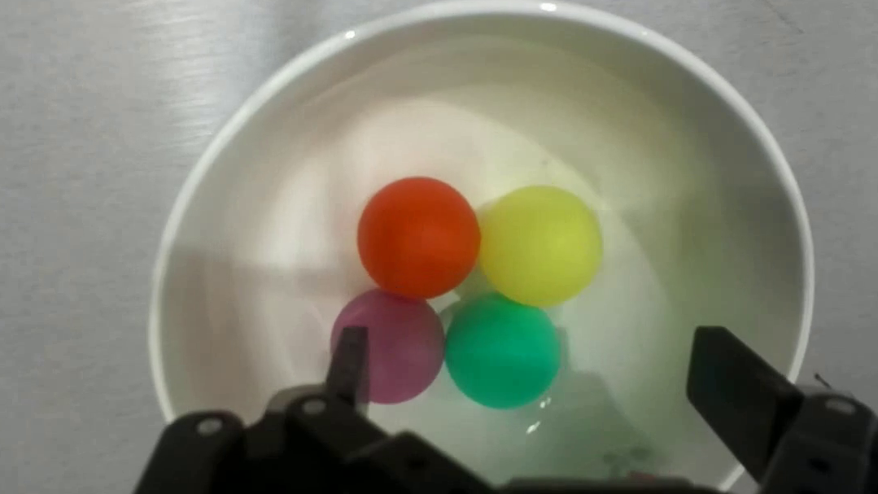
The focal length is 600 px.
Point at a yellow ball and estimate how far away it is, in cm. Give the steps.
Pixel: (540, 226)
Edge pixels: (481, 246), (601, 246)
Span in pixels = 601 - 481 = 120 px
True span ≈ 3.8 cm
Depth = focal length * true span / span in pixels = 600 * 3.8 / 120 = 19.0 cm
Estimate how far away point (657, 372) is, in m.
0.206
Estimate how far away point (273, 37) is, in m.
0.201
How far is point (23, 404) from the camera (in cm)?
24.3
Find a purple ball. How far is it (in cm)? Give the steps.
Pixel: (403, 322)
Edge pixels: (356, 297), (426, 387)
Span in pixels = sqrt((426 - 356)^2 + (387 - 297)^2) = 114 px
True span ≈ 3.8 cm
Depth = focal length * true span / span in pixels = 600 * 3.8 / 114 = 20.0 cm
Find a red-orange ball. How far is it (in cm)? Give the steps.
Pixel: (417, 226)
Edge pixels: (357, 237), (479, 237)
Span in pixels = 479 - 357 = 122 px
True span ≈ 3.8 cm
Depth = focal length * true span / span in pixels = 600 * 3.8 / 122 = 18.7 cm
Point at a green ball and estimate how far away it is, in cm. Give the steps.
Pixel: (500, 343)
Edge pixels: (447, 334), (556, 372)
Span in pixels = sqrt((556 - 447)^2 + (372 - 334)^2) = 115 px
True span ≈ 3.8 cm
Depth = focal length * true span / span in pixels = 600 * 3.8 / 115 = 19.8 cm
